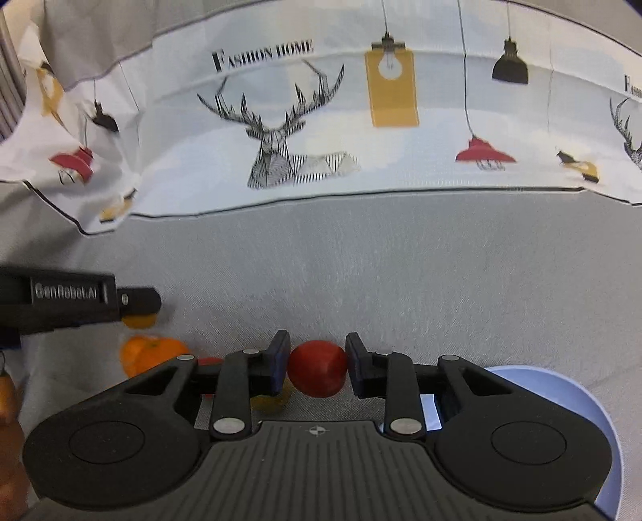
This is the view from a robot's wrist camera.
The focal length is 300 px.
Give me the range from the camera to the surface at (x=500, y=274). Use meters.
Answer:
0.209 m
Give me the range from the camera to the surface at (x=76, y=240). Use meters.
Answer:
0.310 m
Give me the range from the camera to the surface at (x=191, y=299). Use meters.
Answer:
0.239 m
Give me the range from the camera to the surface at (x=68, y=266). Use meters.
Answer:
0.294 m
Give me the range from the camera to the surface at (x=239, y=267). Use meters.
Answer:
0.253 m
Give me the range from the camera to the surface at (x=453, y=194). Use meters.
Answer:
0.265 m
